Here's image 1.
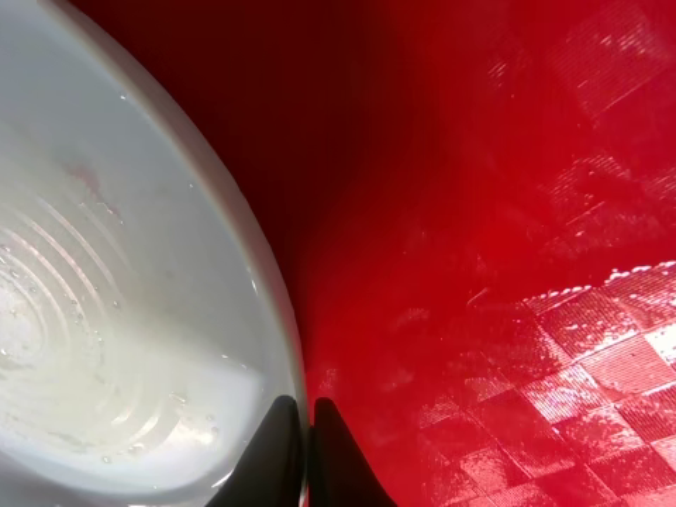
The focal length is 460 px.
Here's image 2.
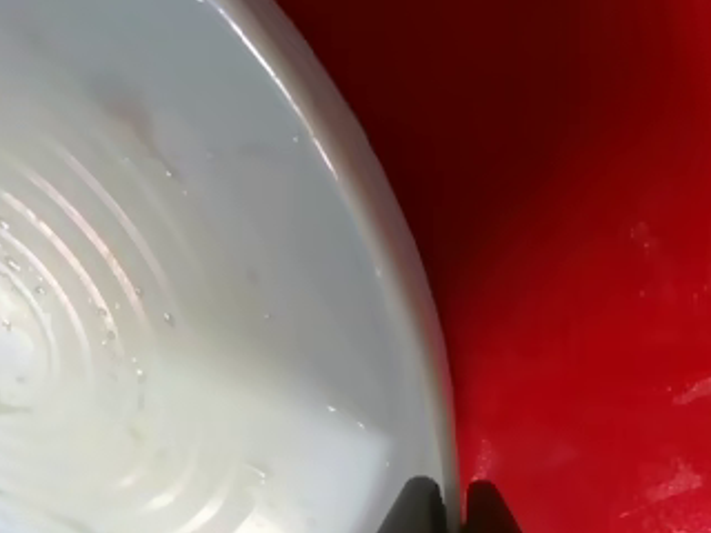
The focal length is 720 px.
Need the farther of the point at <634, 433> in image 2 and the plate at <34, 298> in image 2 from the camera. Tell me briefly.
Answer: It would be the plate at <34, 298> in image 2.
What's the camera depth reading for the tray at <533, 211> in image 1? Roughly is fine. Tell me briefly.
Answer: The depth is 8 centimeters.
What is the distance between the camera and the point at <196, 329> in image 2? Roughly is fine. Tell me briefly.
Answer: The point at <196, 329> in image 2 sits about 11 centimeters away.
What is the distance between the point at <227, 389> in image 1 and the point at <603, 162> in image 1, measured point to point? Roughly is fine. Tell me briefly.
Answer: Roughly 9 centimeters in a straight line.
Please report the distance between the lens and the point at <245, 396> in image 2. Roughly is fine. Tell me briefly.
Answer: Around 12 centimeters.
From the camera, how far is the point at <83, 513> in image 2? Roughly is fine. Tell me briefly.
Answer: That's 15 centimeters.
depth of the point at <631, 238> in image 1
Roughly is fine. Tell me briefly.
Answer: It's 8 centimeters away.
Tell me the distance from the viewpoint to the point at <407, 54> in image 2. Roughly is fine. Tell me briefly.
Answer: I'd estimate 8 centimeters.
